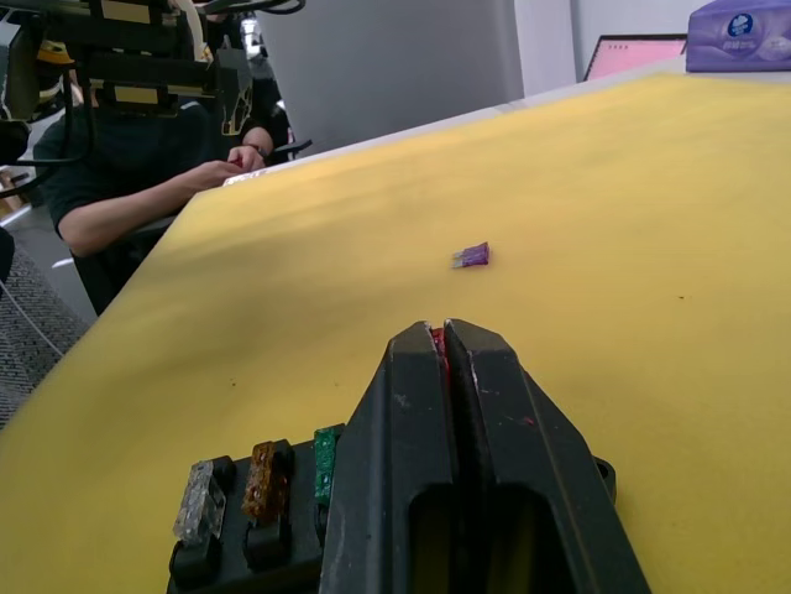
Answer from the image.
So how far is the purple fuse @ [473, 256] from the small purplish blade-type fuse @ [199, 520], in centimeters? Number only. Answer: 16.2
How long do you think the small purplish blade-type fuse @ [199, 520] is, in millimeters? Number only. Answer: 16
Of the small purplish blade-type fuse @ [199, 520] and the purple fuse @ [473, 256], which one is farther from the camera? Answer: purple fuse
